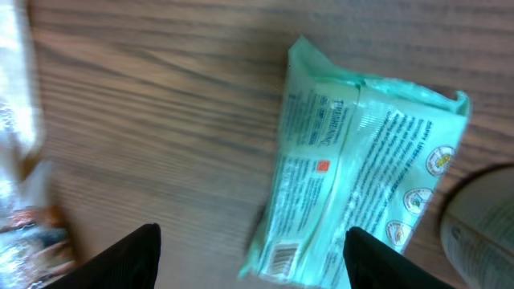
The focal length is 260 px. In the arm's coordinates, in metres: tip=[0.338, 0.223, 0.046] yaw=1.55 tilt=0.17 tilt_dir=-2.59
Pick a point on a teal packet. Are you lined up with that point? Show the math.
Teal packet: at (372, 128)
Going straight down, the gripper lands at: (264, 180)
Offset right in the picture: about 0.044 m
Offset up in the picture: about 0.037 m
Picture right, in the arm's axes = (cos(yaw), sin(yaw)) = (cos(1.55), sin(1.55)) = (0.021, 1.000)
Picture up, in the arm's axes = (-sin(yaw), cos(yaw)) = (-1.000, 0.021)
Move = offset right * picture right + offset up * picture up = 0.044 * (0.021, 1.000) + 0.037 * (-1.000, 0.021) = (-0.036, 0.045) m
Target = tip + move = (0.338, 0.223) + (-0.036, 0.045) = (0.302, 0.268) m
Distance to move = sqrt((-0.036)^2 + 0.045^2) = 0.058 m
Lined up (within 0.02 m)? 0.058 >= 0.02, so no
